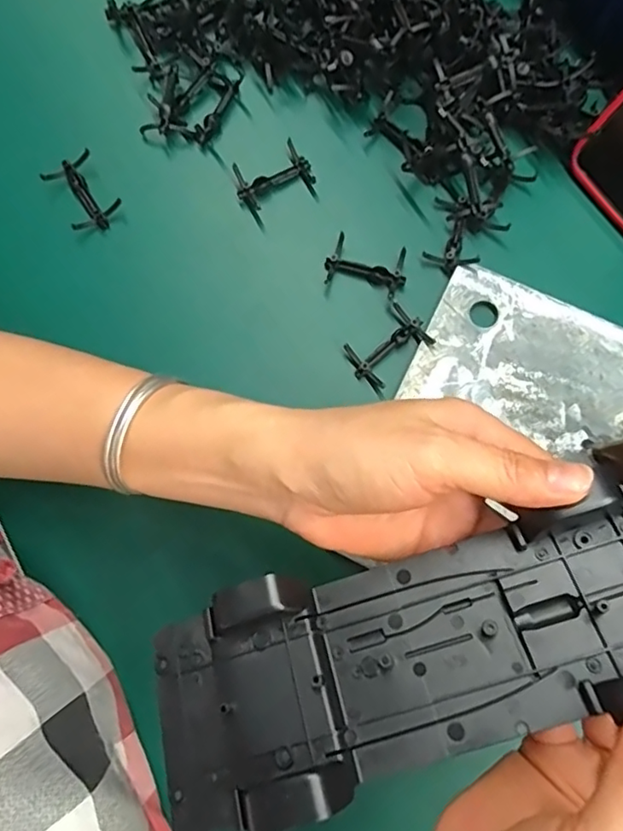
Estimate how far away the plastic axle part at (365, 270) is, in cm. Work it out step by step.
Edge pixels: (324, 263), (406, 279)
Actual size ≈ 5.3 cm
Size in pixels = √((406 − 324)² + (279 − 263)²) = 84 px
Focal length ≈ 560 px
Depth = focal length × actual size / size in pixels = 560 × 5.3 / 84 = 35.3 cm
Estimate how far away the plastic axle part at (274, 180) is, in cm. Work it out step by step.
Edge pixels: (236, 191), (310, 163)
Actual size ≈ 5.2 cm
Size in pixels = √((310 − 236)² + (191 − 163)²) = 79 px
Depth = focal length × actual size / size in pixels = 560 × 5.2 / 79 = 36.9 cm
